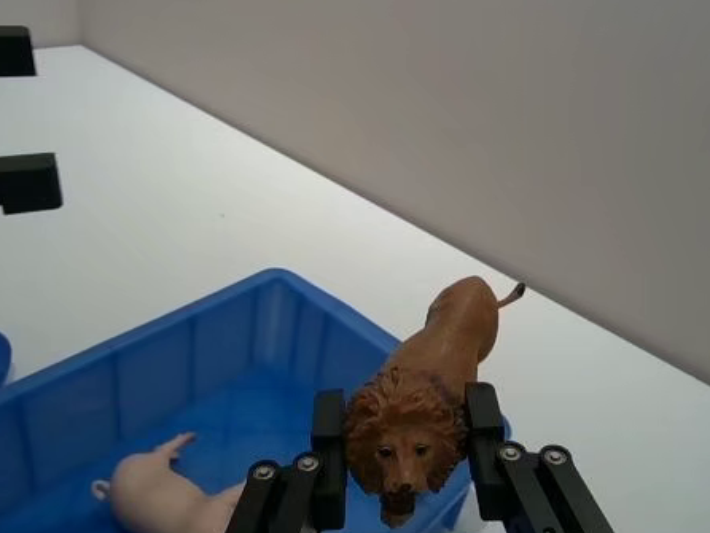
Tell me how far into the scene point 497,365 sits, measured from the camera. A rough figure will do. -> Roughly 46 centimetres.
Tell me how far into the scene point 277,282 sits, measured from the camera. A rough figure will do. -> Roughly 39 centimetres.
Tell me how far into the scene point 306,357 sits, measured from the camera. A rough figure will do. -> Roughly 40 centimetres.
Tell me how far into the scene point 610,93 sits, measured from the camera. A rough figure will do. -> Roughly 46 centimetres.
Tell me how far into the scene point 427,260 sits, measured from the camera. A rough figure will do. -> Roughly 57 centimetres.
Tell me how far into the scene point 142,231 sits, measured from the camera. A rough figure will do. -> Roughly 53 centimetres.
